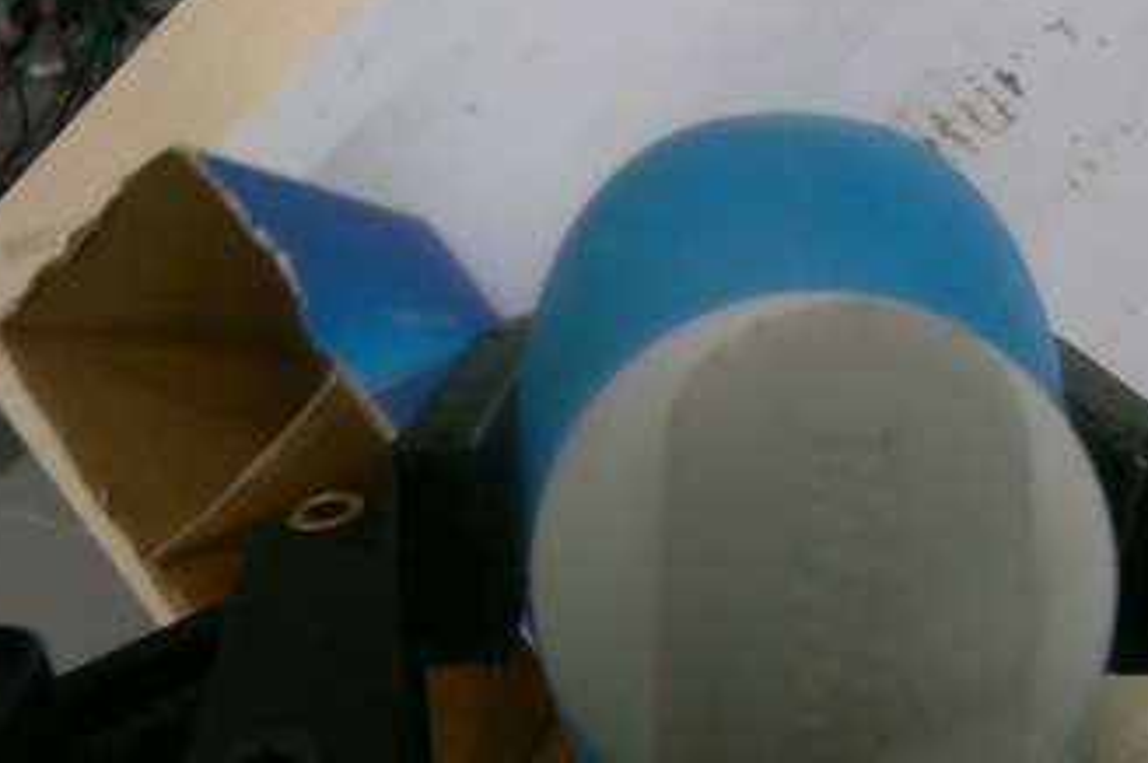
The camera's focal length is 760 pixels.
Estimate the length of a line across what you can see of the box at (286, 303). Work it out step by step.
True size: about 16.2 cm
Edges: (74, 462), (403, 217)
Apparent size = sqrt((403 - 74)^2 + (462 - 217)^2) = 410 px
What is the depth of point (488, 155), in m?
0.395
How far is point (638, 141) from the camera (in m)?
0.382
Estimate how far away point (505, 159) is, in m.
0.394
